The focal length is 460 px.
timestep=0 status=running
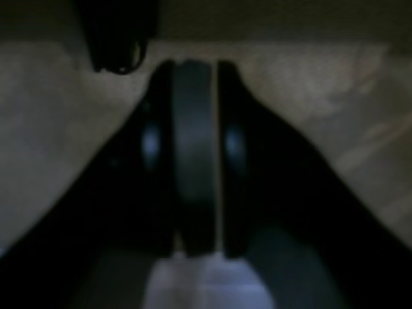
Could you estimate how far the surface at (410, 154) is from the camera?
93.7 centimetres.
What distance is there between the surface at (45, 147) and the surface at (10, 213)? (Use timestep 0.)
23.4 centimetres.
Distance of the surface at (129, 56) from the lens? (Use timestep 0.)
73.4 centimetres.
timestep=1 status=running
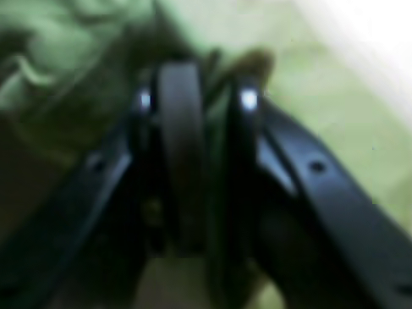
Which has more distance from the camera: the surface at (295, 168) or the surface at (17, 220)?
The surface at (17, 220).
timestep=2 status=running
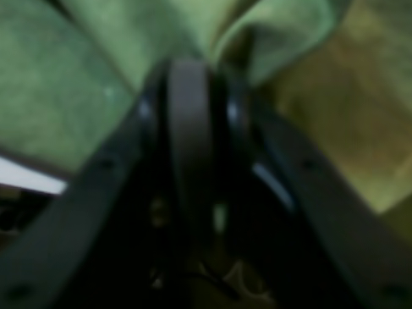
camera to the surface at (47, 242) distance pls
6.7 centimetres.
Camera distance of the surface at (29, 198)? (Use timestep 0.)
102.2 centimetres.
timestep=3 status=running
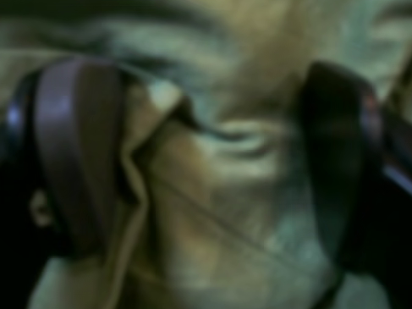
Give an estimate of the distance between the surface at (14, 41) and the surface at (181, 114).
4.6 centimetres.
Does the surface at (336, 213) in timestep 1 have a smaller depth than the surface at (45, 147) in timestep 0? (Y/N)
Y.
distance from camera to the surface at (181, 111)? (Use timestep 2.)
9.3 centimetres.
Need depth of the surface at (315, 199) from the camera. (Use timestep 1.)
7.3 centimetres.
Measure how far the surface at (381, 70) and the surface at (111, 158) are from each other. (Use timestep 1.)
32.0 centimetres.
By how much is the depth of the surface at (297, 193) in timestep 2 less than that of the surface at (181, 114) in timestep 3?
3.0 centimetres.
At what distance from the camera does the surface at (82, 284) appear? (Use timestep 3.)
9.8 centimetres.
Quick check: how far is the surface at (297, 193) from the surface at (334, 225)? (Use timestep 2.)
0.9 centimetres.
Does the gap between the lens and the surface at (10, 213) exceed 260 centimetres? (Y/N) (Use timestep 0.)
N.
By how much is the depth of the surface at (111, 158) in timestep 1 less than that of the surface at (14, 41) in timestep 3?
2.7 centimetres.
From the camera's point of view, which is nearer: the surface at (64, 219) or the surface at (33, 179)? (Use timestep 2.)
The surface at (64, 219).
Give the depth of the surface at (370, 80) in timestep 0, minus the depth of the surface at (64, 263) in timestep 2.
74.3 centimetres.
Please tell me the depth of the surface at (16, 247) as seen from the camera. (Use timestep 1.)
6.5 centimetres.
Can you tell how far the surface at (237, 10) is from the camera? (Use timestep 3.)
10.3 centimetres.
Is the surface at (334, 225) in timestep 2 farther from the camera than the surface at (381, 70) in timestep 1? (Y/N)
N.
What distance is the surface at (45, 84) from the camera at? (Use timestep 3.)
8.4 centimetres.
